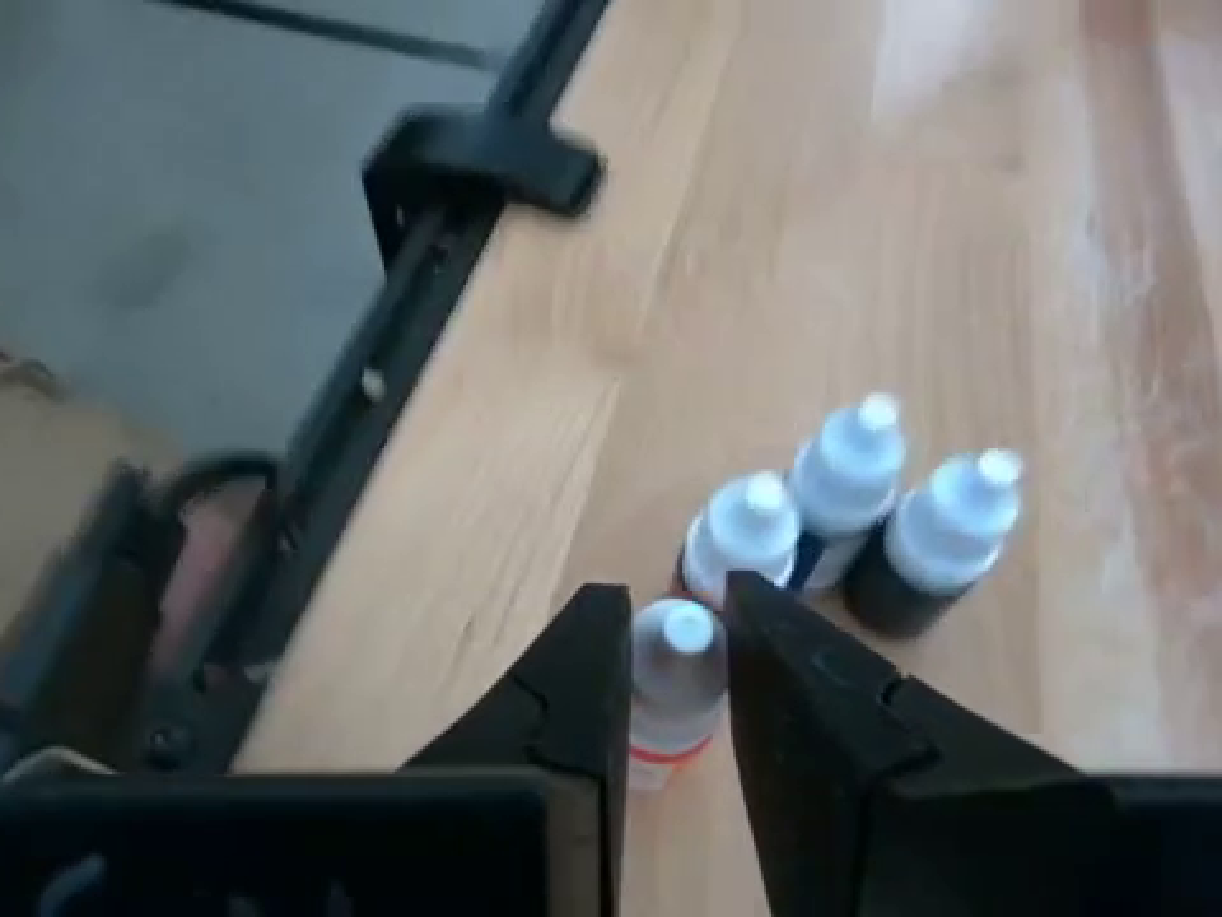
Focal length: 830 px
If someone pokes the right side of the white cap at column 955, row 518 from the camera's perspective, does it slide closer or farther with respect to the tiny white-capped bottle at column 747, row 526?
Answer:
closer
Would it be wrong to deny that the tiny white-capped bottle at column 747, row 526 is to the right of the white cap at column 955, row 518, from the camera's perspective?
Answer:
no
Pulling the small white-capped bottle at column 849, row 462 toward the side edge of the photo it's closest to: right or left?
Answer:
right
